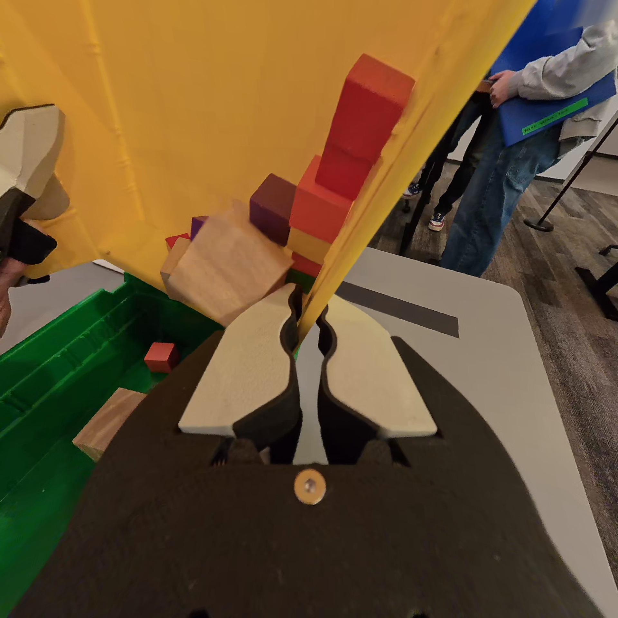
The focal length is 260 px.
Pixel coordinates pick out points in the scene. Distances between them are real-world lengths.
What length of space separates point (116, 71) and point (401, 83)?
18.1cm

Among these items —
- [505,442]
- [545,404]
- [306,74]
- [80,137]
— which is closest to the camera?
[306,74]

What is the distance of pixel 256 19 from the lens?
4.65 inches

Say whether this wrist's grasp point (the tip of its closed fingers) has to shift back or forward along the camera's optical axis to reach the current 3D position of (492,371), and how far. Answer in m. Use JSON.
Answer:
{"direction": "forward", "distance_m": 0.215}

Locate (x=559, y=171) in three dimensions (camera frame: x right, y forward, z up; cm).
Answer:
(330.0, 341.0, 181.0)

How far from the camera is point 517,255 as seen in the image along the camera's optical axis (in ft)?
6.64

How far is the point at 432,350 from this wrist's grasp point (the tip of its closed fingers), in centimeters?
30.1

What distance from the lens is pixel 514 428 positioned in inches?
11.88

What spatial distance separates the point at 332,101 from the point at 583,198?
15.515 ft

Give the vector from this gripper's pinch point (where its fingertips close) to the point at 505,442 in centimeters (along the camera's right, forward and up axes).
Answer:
(21.9, 14.7, -16.0)

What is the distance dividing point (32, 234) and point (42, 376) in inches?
5.59

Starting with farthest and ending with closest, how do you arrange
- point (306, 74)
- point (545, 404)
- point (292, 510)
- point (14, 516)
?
point (545, 404)
point (14, 516)
point (306, 74)
point (292, 510)

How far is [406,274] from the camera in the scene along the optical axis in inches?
19.92

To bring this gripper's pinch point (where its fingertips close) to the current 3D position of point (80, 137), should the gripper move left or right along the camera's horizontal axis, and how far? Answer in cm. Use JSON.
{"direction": "left", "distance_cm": 15.2}

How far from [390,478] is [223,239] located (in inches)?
4.71

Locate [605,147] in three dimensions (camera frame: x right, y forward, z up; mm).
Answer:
(5414, 4738, 2950)

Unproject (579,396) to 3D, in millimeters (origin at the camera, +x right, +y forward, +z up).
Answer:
(1210, 1158, -390)

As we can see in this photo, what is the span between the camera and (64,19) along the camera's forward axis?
140 mm

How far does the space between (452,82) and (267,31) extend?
114 mm

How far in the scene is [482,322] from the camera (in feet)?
1.40

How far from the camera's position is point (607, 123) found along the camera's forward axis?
340.8cm

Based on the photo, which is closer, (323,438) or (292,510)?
(292,510)

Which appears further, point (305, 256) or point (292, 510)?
point (305, 256)

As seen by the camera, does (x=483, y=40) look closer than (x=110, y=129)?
Yes

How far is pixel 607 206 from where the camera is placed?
307.2 centimetres

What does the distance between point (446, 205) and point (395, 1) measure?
2485mm

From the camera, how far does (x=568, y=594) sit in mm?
41
